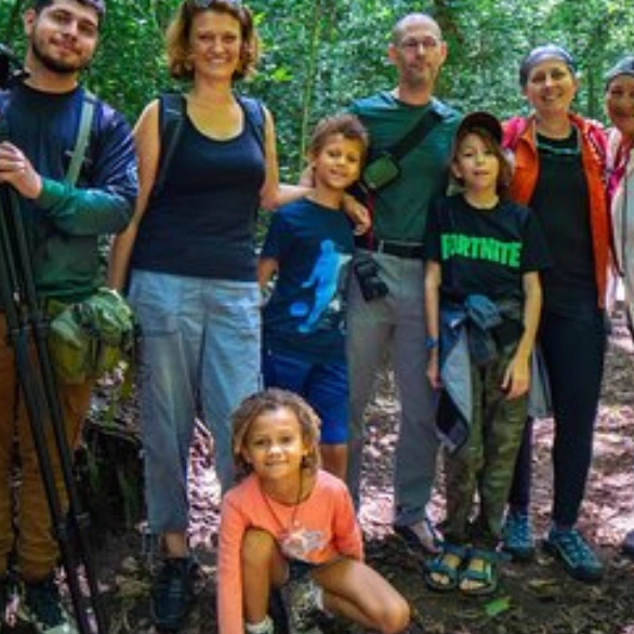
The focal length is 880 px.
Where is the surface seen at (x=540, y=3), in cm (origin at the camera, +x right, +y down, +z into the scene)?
(445, -624, 1711)

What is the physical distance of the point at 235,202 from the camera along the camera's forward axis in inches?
140

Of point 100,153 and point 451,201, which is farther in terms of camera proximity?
point 451,201

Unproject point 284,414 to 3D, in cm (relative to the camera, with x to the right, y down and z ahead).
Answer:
(-12, 36, 327)

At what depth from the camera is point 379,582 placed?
3470 mm

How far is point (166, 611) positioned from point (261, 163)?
1901mm

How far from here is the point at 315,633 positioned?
3.66m

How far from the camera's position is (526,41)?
14035 mm

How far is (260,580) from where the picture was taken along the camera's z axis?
3308mm

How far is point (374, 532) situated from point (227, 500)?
161 centimetres

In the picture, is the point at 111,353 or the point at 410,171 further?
the point at 410,171

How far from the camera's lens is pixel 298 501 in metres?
3.35

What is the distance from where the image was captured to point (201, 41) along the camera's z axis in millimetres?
3457

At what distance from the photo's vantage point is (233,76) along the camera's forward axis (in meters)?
3.60

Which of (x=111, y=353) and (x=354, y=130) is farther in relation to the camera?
(x=354, y=130)

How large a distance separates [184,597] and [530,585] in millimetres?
1628

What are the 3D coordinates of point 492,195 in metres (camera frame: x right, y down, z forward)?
(0.82, -0.57, 4.04)

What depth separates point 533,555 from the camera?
14.5 ft

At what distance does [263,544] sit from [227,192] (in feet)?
4.52

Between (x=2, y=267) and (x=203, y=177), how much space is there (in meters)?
0.89

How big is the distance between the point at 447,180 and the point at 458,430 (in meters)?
1.17
